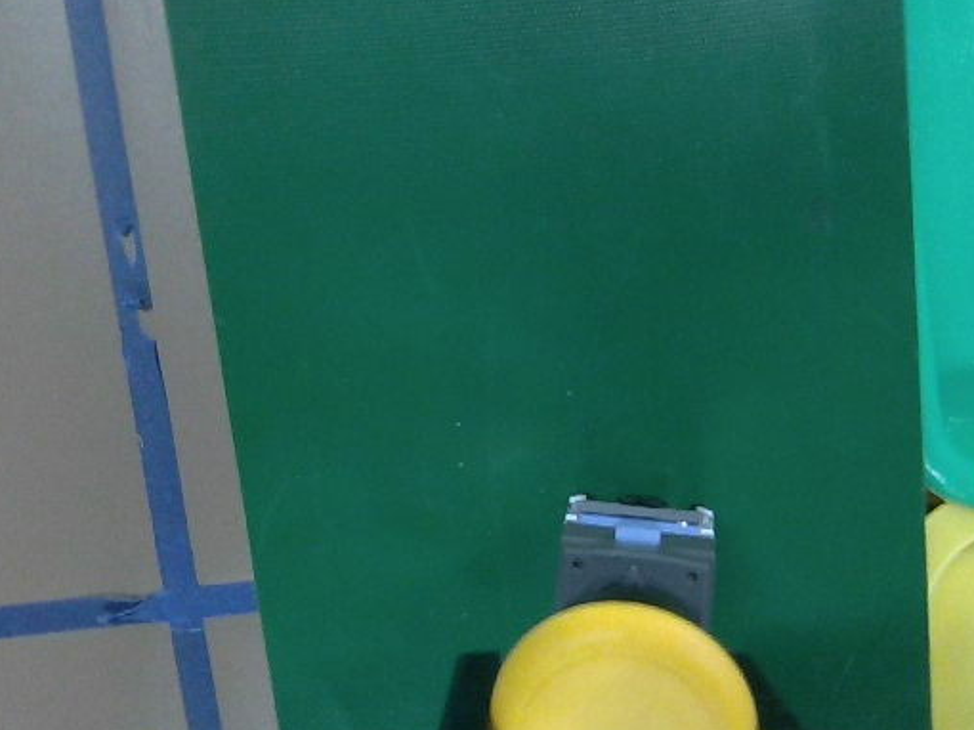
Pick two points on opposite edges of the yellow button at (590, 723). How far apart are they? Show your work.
Real size ≈ 4.0 cm
Edges: (493, 723), (755, 723)
Size in the image = 755 - 493 = 262 px
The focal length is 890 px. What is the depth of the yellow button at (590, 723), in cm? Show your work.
Depth = focal length × real size / size in the image = 890 × 4.0 / 262 = 13.6 cm
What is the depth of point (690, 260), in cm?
18.8
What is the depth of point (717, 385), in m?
0.192
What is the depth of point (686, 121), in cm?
18.4
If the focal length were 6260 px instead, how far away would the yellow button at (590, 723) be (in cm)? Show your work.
Depth = focal length × real size / size in the image = 6260 × 4.0 / 262 = 95.6 cm
